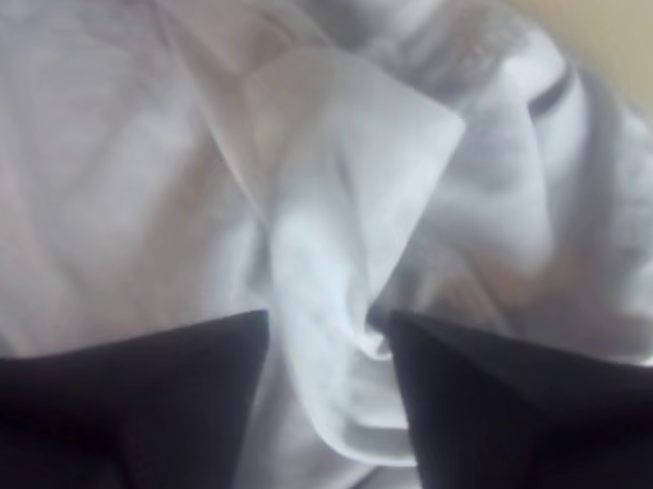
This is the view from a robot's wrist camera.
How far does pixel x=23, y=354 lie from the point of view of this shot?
about 6.7 inches
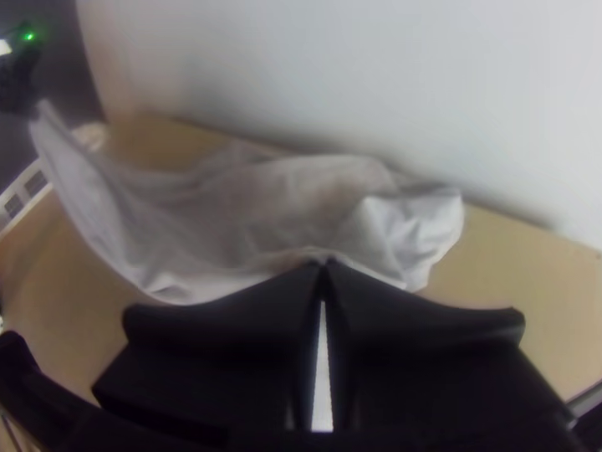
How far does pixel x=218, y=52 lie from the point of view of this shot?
about 23.5 inches
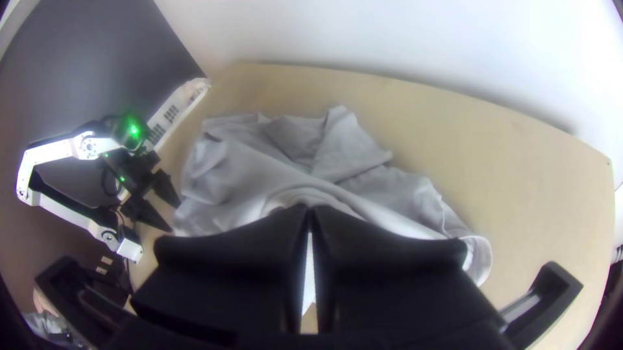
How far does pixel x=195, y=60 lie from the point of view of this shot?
about 55.5 inches
